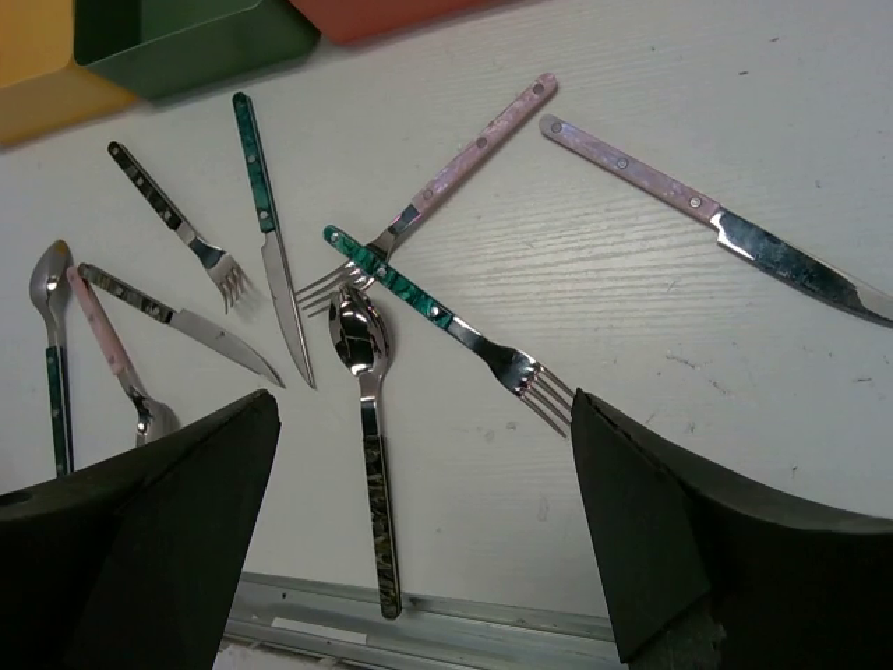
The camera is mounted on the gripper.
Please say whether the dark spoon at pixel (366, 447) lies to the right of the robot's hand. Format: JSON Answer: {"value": false}
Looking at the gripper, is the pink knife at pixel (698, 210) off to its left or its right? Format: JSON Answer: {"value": "right"}
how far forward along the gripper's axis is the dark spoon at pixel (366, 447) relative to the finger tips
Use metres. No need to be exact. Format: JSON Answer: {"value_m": 0.09}
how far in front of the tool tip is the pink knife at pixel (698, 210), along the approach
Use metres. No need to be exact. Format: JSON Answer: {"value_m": 0.16}
